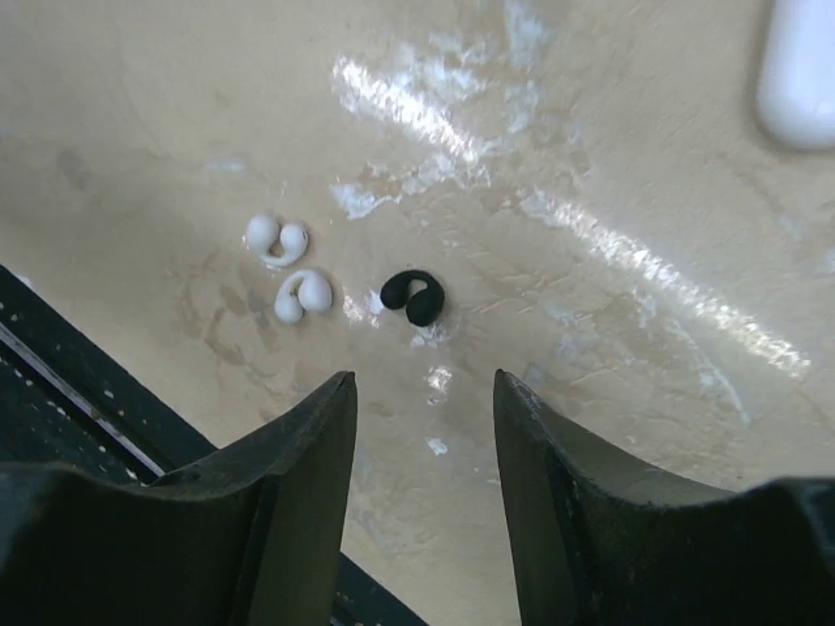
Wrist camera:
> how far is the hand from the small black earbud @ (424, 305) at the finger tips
7.0 centimetres from the fingertips.
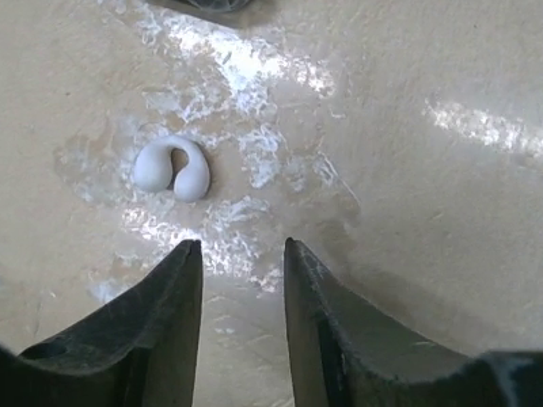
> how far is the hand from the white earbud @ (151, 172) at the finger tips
6.2 centimetres from the fingertips.
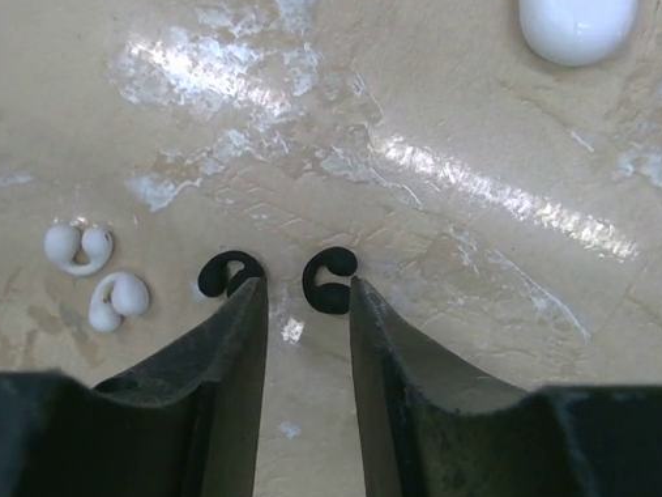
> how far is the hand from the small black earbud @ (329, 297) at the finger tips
5.8 centimetres from the fingertips.
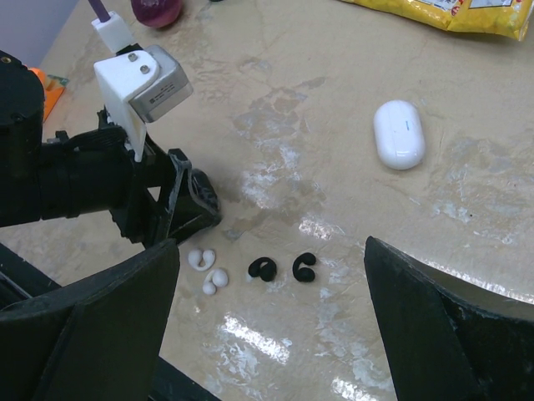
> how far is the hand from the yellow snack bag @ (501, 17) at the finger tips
27.9 centimetres from the fingertips.
